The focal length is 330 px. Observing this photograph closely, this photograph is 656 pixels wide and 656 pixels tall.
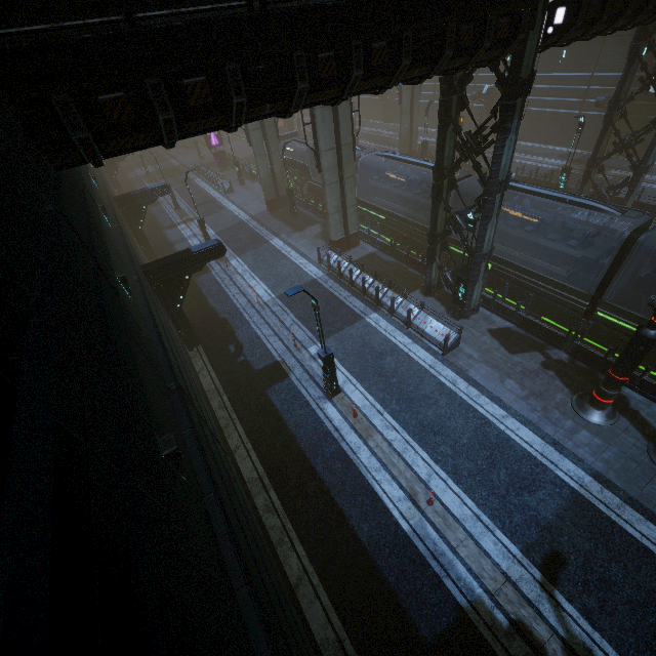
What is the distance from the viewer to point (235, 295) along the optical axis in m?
20.4

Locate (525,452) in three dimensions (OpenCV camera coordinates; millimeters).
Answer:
(6721, 4242, 11172)

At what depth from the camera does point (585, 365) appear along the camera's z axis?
13.5m

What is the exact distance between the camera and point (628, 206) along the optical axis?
20328 mm

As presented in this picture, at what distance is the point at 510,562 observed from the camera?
9.03 m

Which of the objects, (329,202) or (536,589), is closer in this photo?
(536,589)

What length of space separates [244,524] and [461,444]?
8.30 metres

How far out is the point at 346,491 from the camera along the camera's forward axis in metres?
11.0

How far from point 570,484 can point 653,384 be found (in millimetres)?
5142

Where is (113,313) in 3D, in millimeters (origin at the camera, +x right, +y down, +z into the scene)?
(-3043, -211, 4648)

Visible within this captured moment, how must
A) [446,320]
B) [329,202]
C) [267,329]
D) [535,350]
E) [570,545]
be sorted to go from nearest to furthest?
[570,545] < [535,350] < [446,320] < [267,329] < [329,202]

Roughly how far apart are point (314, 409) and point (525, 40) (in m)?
13.8

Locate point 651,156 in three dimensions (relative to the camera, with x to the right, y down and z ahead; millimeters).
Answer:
(17916, -9512, 18172)

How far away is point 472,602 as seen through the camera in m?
8.52

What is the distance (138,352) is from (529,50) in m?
13.2

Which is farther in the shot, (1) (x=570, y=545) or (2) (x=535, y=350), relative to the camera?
(2) (x=535, y=350)

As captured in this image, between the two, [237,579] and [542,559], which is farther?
[542,559]

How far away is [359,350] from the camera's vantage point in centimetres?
1568

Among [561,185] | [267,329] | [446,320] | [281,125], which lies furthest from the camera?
[281,125]

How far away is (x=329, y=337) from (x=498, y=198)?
936 cm

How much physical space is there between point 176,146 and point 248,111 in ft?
206

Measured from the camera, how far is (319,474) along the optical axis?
11.5 m

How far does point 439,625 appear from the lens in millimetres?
8273
